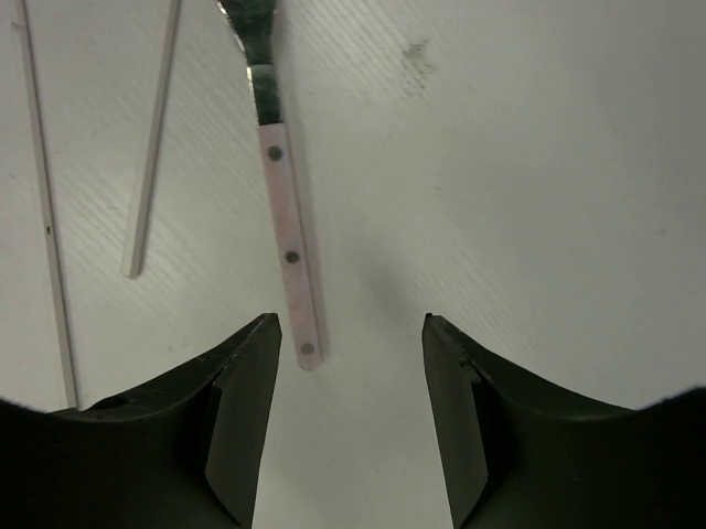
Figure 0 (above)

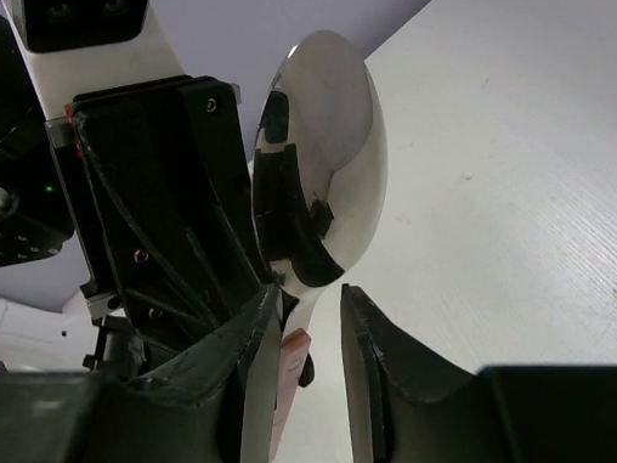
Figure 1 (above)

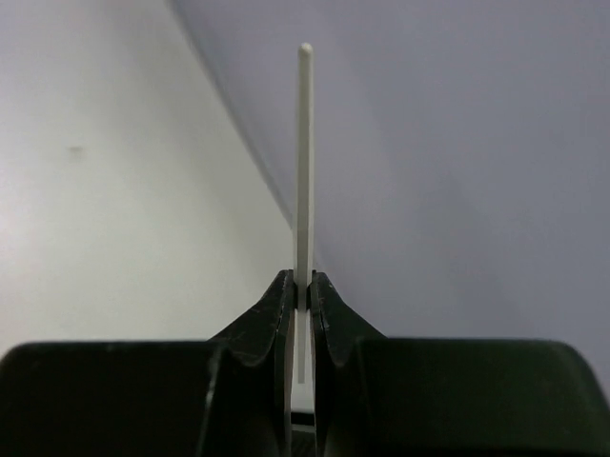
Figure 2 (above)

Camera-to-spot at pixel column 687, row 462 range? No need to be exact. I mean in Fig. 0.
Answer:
35 mm
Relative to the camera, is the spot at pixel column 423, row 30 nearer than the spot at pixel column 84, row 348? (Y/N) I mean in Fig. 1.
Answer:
N
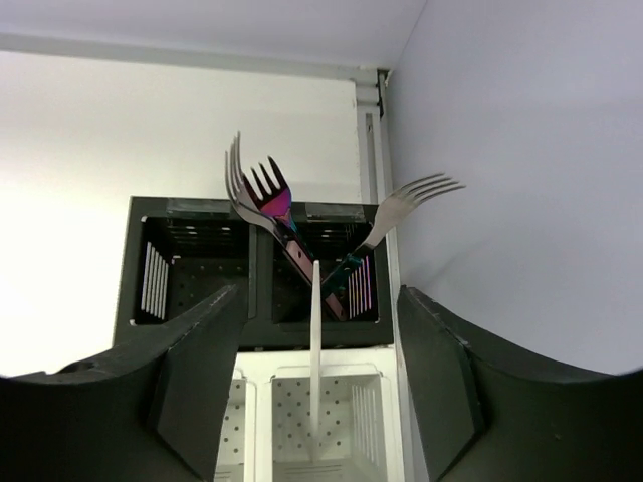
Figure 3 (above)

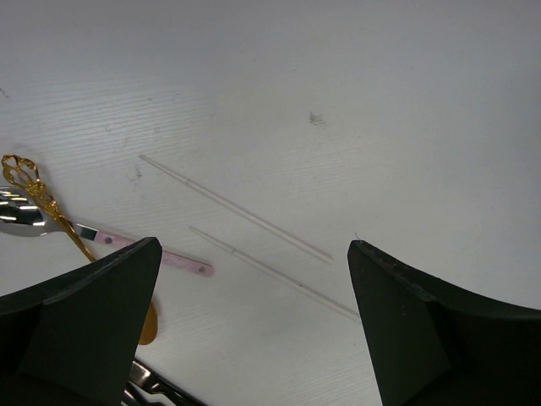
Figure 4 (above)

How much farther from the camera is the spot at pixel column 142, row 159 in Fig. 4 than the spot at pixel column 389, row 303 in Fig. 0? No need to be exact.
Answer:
107 mm
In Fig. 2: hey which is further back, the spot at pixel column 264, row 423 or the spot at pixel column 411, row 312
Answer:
the spot at pixel column 411, row 312
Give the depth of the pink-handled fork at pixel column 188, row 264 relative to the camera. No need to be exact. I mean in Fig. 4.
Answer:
331 mm
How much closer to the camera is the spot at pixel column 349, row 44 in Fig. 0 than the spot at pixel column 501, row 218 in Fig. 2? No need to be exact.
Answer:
313 mm
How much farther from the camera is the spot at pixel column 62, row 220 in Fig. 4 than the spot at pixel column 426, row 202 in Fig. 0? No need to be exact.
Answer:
95 mm
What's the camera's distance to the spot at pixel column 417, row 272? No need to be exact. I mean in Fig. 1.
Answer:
516 mm
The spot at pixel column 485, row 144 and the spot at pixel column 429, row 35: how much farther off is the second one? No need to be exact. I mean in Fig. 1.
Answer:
124 mm
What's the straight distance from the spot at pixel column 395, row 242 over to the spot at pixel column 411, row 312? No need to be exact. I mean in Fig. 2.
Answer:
139 mm
